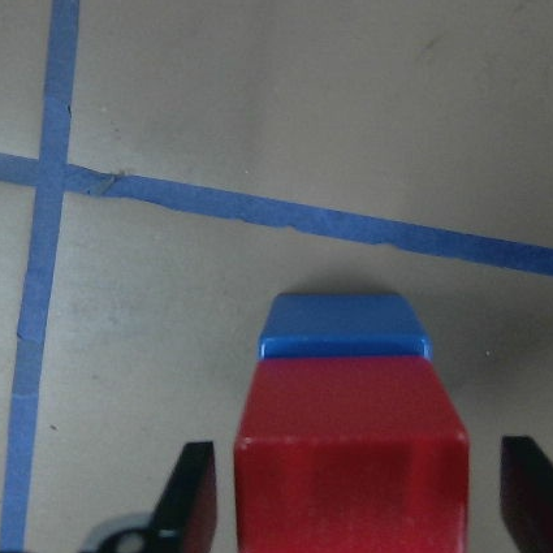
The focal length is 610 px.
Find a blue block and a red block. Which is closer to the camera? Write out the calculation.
Blue block: pixel (345, 327), depth: about 18.1 cm
Red block: pixel (350, 453), depth: about 12.9 cm
Compare the depths: 12.9 < 18.1
Closer: red block
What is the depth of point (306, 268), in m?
0.218
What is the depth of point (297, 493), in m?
0.129
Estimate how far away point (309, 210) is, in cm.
21.4
